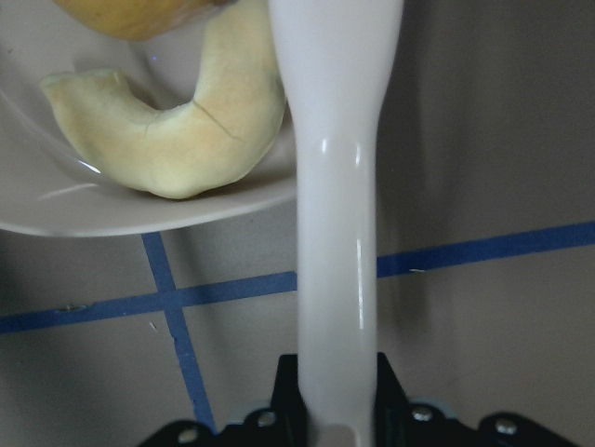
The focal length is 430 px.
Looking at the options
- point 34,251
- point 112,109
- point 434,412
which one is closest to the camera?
point 434,412

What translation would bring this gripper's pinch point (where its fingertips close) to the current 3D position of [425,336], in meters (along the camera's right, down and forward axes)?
(0.047, -0.006, 0.040)

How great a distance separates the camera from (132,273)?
0.214 metres

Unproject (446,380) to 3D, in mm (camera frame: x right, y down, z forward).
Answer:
(70, 74, 204)

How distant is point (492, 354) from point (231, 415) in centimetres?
13.3

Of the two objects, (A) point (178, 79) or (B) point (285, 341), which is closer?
(A) point (178, 79)

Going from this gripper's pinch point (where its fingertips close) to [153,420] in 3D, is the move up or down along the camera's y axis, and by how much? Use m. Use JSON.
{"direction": "down", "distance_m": 0.049}

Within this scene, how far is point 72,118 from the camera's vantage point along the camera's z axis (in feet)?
0.580

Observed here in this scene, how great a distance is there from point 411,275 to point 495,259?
3.6 centimetres

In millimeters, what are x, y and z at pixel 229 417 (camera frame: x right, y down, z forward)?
(-37, 101, 227)

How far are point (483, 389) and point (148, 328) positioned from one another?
16.7 centimetres

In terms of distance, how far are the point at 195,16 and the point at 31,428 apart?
24.5 centimetres

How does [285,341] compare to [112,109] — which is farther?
[285,341]

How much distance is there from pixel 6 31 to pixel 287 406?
0.648 ft

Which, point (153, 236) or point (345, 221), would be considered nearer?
point (345, 221)

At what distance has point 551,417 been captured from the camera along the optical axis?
201 mm

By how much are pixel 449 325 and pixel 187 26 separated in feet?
0.562

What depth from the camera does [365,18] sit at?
0.116 meters

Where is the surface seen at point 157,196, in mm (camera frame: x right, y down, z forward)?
(-62, -12, 189)

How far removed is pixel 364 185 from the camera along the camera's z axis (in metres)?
0.119

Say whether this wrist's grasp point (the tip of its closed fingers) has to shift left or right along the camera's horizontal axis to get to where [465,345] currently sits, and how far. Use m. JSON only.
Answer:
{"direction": "right", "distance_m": 0.065}

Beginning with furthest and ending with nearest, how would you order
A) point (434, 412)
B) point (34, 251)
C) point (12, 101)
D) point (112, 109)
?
point (34, 251), point (12, 101), point (112, 109), point (434, 412)

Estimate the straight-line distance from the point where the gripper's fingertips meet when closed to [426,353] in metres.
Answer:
0.064

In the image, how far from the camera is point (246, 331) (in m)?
0.213

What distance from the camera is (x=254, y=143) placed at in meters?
0.169

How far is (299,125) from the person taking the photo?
0.122 meters

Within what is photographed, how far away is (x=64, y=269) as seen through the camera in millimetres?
219
